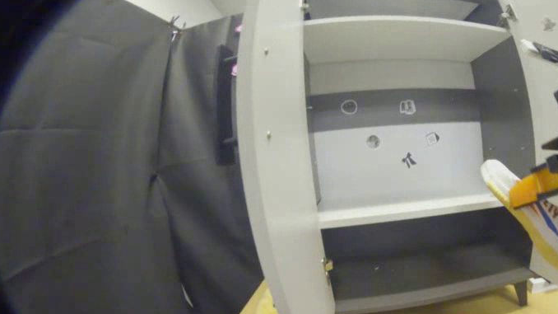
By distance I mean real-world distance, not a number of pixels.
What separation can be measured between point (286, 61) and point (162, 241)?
0.842 meters

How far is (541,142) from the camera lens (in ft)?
1.039

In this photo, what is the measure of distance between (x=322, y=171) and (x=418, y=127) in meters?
0.295

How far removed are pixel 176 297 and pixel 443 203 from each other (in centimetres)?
96.1

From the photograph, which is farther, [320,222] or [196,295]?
[196,295]

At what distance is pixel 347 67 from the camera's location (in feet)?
2.269

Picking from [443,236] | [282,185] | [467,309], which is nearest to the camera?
[282,185]

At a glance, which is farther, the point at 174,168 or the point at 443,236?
the point at 174,168

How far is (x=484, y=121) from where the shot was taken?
545mm

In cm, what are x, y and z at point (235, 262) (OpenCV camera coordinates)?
(-18.2, 41.4, 88.8)

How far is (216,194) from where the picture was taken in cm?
91.5

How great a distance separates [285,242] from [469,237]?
1.996 feet

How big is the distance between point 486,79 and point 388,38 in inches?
11.65

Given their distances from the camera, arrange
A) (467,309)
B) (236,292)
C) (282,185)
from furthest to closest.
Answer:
(236,292), (467,309), (282,185)

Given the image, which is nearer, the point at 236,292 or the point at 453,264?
the point at 453,264

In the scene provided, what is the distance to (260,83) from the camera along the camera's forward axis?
0.236 m

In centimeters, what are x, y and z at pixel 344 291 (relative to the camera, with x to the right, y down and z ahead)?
(12.3, 32.6, 48.5)

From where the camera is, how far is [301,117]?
1.401 feet

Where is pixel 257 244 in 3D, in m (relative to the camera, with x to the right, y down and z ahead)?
(-0.022, 0.081, 0.212)

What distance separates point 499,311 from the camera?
327 millimetres

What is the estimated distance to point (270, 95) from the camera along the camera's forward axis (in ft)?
0.878

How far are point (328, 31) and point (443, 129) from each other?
42.2 centimetres

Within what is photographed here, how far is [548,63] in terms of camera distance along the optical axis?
0.885 feet
